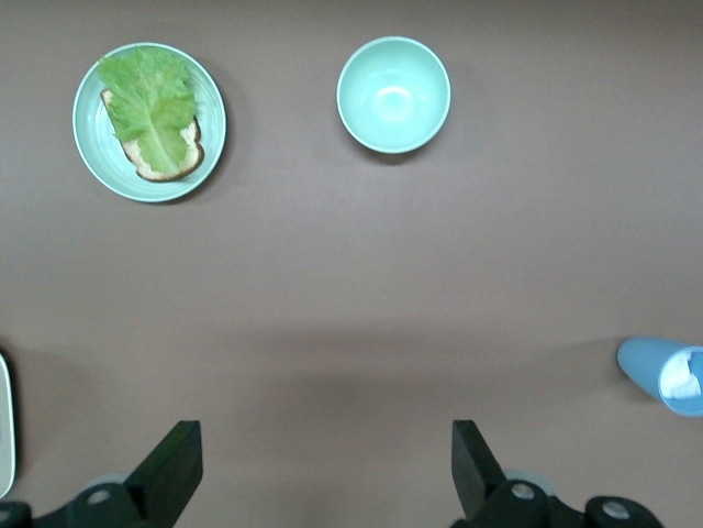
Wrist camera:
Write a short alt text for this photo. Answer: Seen from above, a robot gripper faces a plate of food, an empty bowl and a blue cup lying on its side.
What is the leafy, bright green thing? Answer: It looks like a lettuce leaf.
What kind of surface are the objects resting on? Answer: A plain greyish-brown surface
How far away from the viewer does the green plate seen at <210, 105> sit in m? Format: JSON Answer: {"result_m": 0.552}
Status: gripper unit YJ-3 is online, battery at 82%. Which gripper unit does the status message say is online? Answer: The unit that is online is YJ-3.
